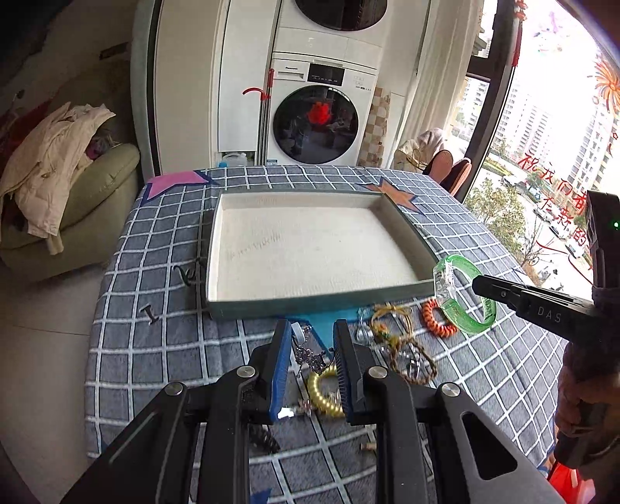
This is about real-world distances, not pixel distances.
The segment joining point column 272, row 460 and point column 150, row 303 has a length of 0.21 m.
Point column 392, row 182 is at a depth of 0.55 m.
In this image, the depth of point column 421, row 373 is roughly 0.22 m.
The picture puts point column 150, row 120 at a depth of 0.72 m.
